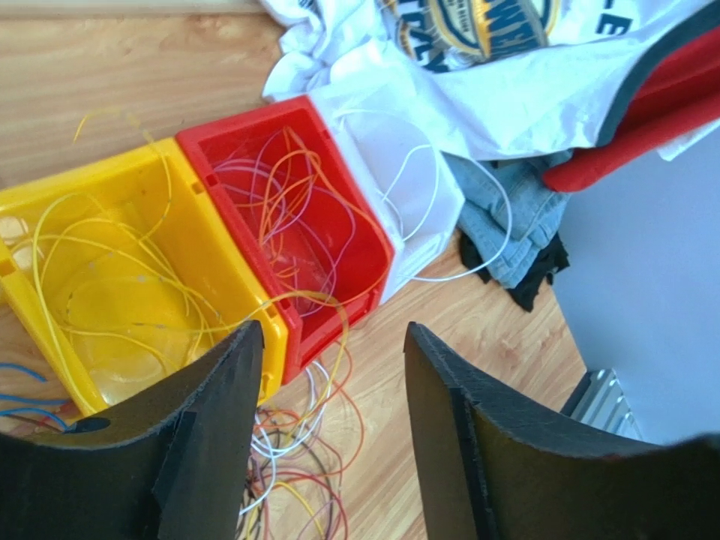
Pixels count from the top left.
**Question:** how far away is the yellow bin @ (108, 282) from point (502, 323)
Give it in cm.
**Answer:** Around 45.3cm.

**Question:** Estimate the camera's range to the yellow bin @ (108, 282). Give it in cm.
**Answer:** Around 31.4cm.

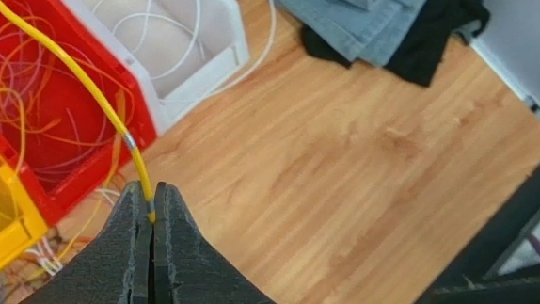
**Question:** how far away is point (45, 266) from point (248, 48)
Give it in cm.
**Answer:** Around 26.6cm.

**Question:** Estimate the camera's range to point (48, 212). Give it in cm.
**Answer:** Around 45.5cm.

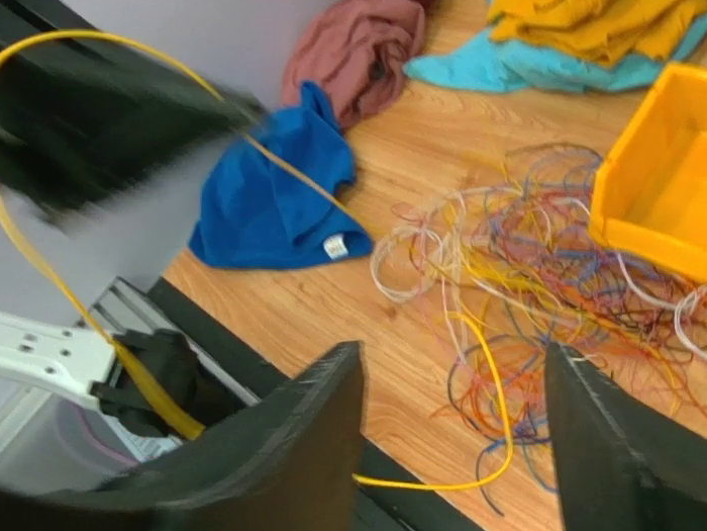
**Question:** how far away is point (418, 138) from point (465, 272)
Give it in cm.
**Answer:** Around 21.7cm.

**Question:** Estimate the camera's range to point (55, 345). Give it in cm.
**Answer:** Around 60.3cm.

